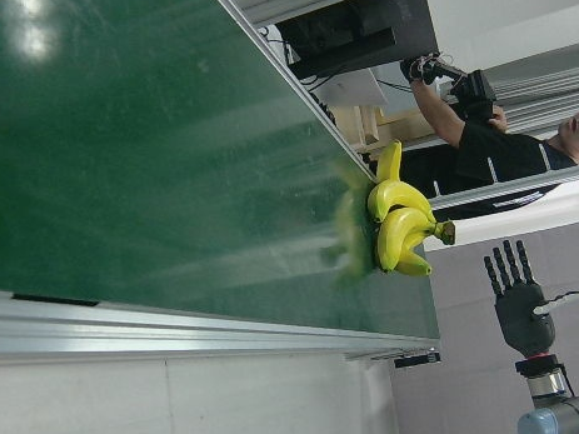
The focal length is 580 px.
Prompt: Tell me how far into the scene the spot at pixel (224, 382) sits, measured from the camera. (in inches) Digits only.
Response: 29.9

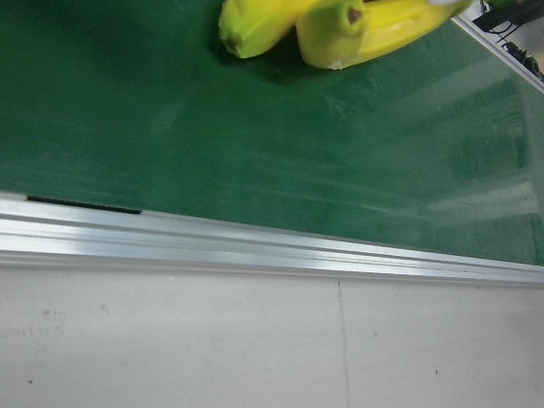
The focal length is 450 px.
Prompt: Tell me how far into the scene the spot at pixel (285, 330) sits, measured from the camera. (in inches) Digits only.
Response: 19.2

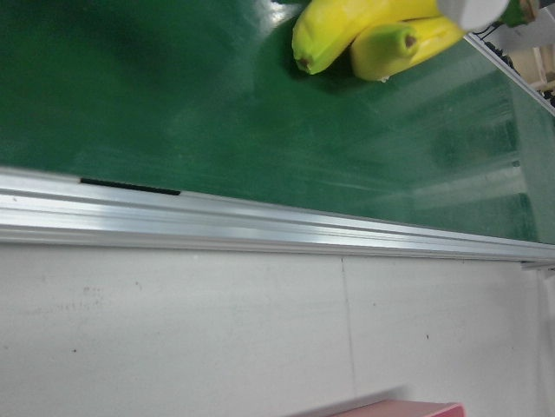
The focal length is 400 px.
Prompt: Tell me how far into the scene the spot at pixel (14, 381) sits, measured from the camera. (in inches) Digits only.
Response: 11.8

